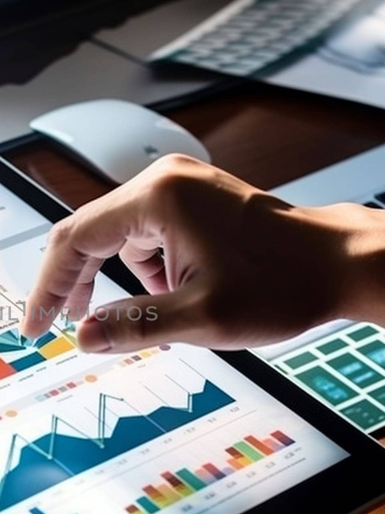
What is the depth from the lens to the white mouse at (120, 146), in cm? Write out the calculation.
Edge pixels: (30, 124), (210, 161)
Actual size across the line of sight ≈ 10.2 cm
Apparent size = √((210 - 30)² + (161 - 124)²) = 184 px
Focal length ≈ 1830 px
Distance = focal length × actual size / apparent size = 1830 × 10.2 / 184 = 101.4 cm
